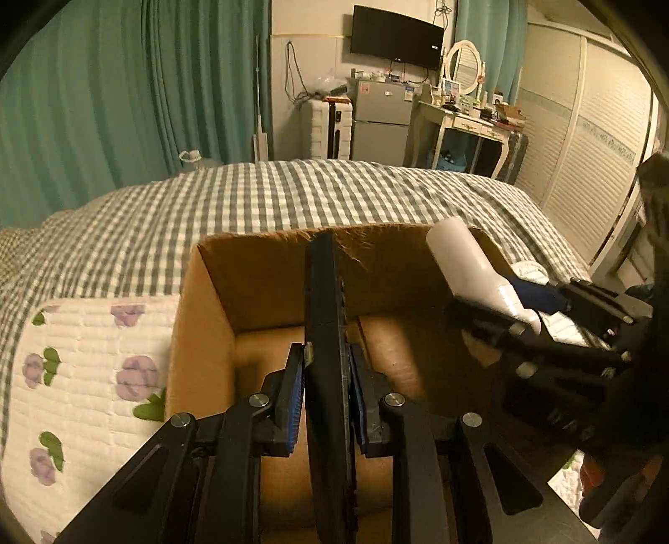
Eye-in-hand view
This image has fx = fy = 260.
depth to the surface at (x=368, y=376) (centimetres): 8.5
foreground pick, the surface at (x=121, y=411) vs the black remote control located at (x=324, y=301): black remote control located at (x=324, y=301)
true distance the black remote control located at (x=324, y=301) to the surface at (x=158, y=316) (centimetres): 19.3
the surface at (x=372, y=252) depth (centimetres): 18.0
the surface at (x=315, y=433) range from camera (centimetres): 7.8
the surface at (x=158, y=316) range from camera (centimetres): 21.1
